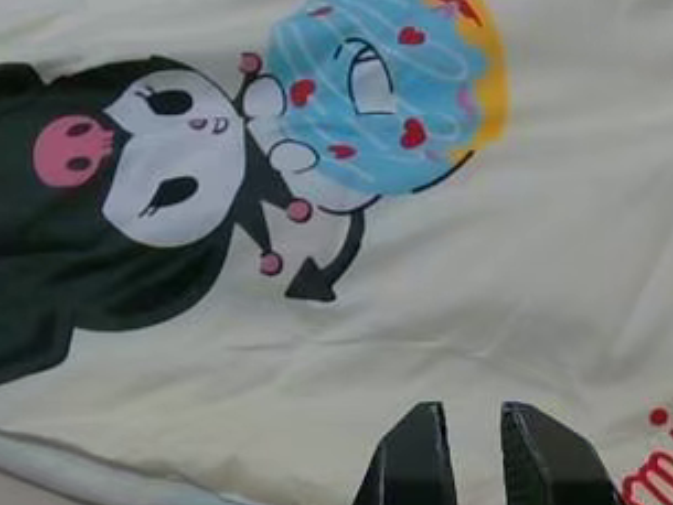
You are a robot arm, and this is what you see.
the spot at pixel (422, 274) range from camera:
15 inches.
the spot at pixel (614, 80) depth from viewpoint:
16 inches.
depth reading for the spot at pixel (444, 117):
16 inches.
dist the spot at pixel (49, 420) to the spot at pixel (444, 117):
8 inches.
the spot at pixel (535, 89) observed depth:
16 inches.
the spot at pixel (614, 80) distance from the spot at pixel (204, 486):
10 inches.
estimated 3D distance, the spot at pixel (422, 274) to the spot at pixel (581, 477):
11 inches.
